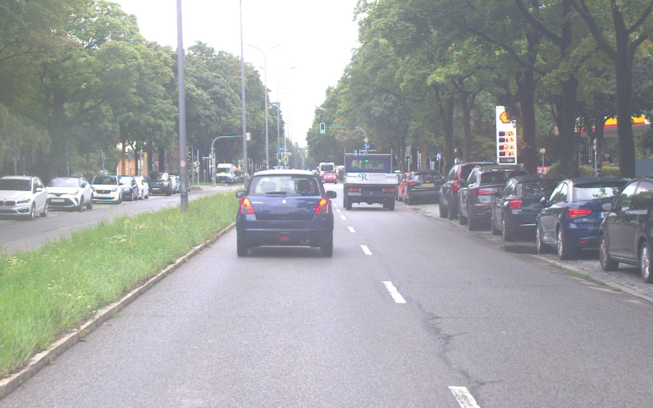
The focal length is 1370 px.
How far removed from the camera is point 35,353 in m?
9.87

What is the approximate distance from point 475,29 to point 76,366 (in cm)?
2918

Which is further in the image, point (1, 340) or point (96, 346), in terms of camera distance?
point (96, 346)

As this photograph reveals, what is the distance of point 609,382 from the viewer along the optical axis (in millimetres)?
10235

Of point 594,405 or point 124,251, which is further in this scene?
point 124,251

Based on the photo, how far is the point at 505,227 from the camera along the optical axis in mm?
32724

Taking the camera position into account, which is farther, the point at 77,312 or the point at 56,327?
the point at 77,312

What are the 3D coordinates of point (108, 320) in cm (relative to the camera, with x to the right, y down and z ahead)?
(-208, 111, 1307)

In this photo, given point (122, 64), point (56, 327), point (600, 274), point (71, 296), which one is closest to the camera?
point (56, 327)

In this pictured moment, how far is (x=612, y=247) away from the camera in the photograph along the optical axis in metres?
20.9

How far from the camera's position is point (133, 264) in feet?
53.3

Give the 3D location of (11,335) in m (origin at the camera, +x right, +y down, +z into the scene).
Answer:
(-2.22, 0.92, 9.61)

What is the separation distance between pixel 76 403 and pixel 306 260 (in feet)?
45.3

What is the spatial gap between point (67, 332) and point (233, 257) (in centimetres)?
1219

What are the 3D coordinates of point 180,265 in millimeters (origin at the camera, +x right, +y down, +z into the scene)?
(-2135, 894, 19996)

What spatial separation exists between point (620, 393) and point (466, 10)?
29.0 m

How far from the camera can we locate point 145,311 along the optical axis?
14.5 metres

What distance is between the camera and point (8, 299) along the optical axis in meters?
11.9

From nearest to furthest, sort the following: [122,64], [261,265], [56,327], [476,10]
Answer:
[56,327], [261,265], [476,10], [122,64]

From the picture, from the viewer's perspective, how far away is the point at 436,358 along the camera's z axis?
11.2 meters

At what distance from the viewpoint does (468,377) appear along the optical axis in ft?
33.4

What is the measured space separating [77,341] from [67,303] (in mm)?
336

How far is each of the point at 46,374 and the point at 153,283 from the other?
684 centimetres
